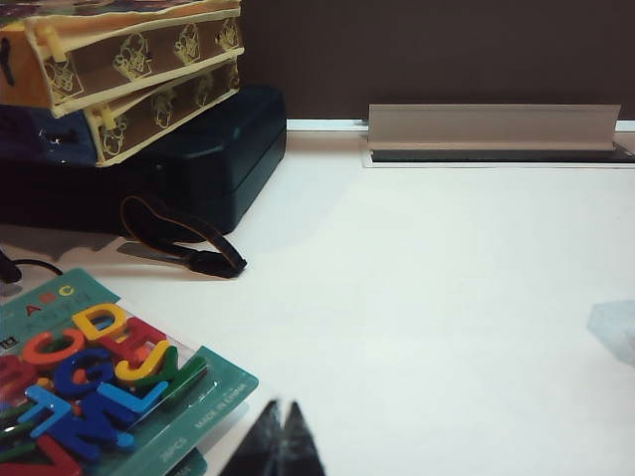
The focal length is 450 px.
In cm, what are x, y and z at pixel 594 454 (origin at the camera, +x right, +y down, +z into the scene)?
(15.2, 11.9, 24.5)

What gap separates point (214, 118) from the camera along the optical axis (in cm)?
48.4

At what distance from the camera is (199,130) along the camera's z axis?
1.458 ft

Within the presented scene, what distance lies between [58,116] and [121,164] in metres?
0.08

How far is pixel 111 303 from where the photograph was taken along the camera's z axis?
1.033 feet

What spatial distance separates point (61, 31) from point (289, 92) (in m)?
0.42

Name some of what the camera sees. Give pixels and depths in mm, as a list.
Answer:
- strap (189, 249): 412 mm

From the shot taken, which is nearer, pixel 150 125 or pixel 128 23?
pixel 128 23

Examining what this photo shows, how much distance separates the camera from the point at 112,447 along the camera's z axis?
0.21 meters

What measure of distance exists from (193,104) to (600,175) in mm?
504

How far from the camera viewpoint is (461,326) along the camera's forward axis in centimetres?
33.5

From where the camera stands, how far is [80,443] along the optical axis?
20.7 centimetres

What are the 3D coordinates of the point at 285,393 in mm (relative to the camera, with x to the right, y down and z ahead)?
(-20, 98, 284)

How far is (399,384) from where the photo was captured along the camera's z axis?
0.947ft

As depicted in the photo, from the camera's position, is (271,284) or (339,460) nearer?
(339,460)

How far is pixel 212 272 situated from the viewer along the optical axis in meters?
0.39

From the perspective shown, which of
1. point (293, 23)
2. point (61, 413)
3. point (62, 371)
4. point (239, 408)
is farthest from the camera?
point (293, 23)

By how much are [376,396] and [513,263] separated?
0.20 metres
